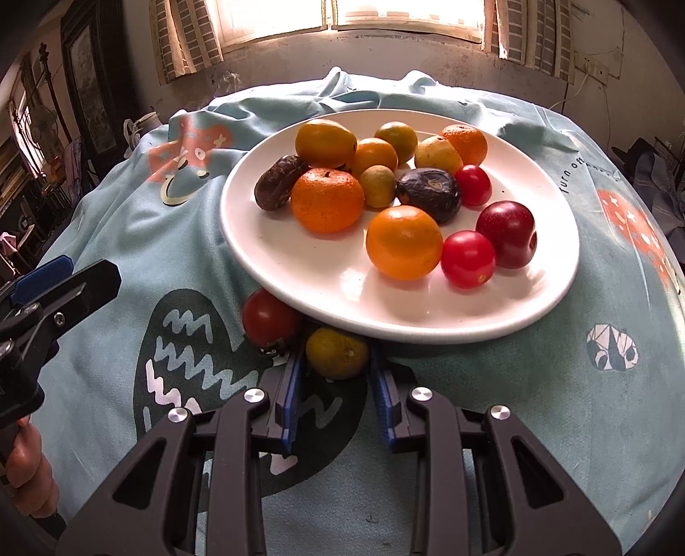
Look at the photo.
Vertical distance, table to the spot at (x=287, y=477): 0 mm
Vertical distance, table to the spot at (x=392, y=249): 25 mm
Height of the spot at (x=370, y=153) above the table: 23 mm
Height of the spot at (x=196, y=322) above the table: 0 mm
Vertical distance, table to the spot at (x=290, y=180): 30 mm
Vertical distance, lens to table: 121 mm
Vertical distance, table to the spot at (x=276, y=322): 19 mm
